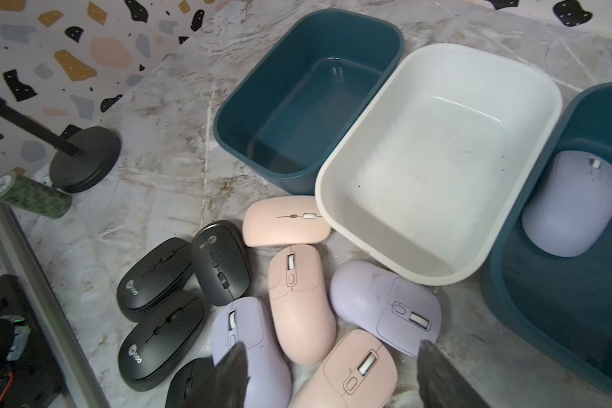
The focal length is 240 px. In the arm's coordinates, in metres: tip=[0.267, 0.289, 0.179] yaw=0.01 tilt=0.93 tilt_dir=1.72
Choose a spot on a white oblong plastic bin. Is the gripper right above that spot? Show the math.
White oblong plastic bin: at (424, 173)
Going straight down, the gripper lands at: (362, 349)
Error right in the picture ≈ 0.081 m
Error up in the picture ≈ 0.175 m
Picture right, in the arm's axes = (cos(yaw), sin(yaw)) = (cos(0.01), sin(0.01)) = (1.000, 0.010)
Picture up, in the arm's axes = (-sin(yaw), cos(yaw)) = (-0.010, 1.000)
Move = error right × picture right + error up × picture up = 0.081 × (1.000, 0.010) + 0.175 × (-0.010, 1.000) = (0.079, 0.176) m
New position = tip + move = (0.267, 0.289) + (0.079, 0.176) = (0.346, 0.465) m
Distance to move = √(0.079² + 0.176²) = 0.193 m
Lined up (within 0.02 m)? 0.193 ≥ 0.02, so no
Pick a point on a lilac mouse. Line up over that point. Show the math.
Lilac mouse: at (378, 301)
Going straight down, the gripper lands at: (362, 349)
Error right in the picture ≈ 0.017 m
Error up in the picture ≈ 0.036 m
Picture right, in the arm's axes = (cos(yaw), sin(yaw)) = (cos(0.01), sin(0.01)) = (1.000, 0.010)
Picture up, in the arm's axes = (-sin(yaw), cos(yaw)) = (-0.010, 1.000)
Move = error right × picture right + error up × picture up = 0.017 × (1.000, 0.010) + 0.036 × (-0.010, 1.000) = (0.017, 0.036) m
New position = tip + move = (0.267, 0.289) + (0.017, 0.036) = (0.284, 0.325) m
Distance to move = √(0.017² + 0.036²) = 0.040 m
Lined up already (within 0.02 m)? 0.040 ≥ 0.02, so no
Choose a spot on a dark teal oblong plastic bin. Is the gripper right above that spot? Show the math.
Dark teal oblong plastic bin: at (598, 307)
Going straight down, the gripper lands at: (362, 349)
Error right in the picture ≈ 0.208 m
Error up in the picture ≈ 0.032 m
Picture right, in the arm's axes = (cos(yaw), sin(yaw)) = (cos(0.01), sin(0.01)) = (1.000, 0.010)
Picture up, in the arm's axes = (-sin(yaw), cos(yaw)) = (-0.010, 1.000)
Move = error right × picture right + error up × picture up = 0.208 × (1.000, 0.010) + 0.032 × (-0.010, 1.000) = (0.208, 0.034) m
New position = tip + move = (0.267, 0.289) + (0.208, 0.034) = (0.475, 0.323) m
Distance to move = √(0.208² + 0.034²) = 0.211 m
Lined up (within 0.02 m)? 0.211 ≥ 0.02, so no
